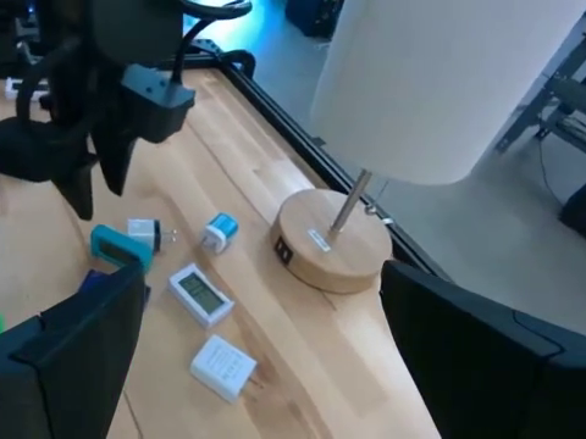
If the tall white cylinder at pixel 436,62 is to end up where the small white block at pixel 221,366 is now, must it go left or right in the camera view? -> left
With pixel rows counted downward from the top edge, which has the smaller row number, the tall white cylinder at pixel 436,62 or the small white block at pixel 221,366? -> the tall white cylinder
Counting objects from the left edge of the photo, would the small white block at pixel 221,366 be counted before the tall white cylinder at pixel 436,62? -> yes
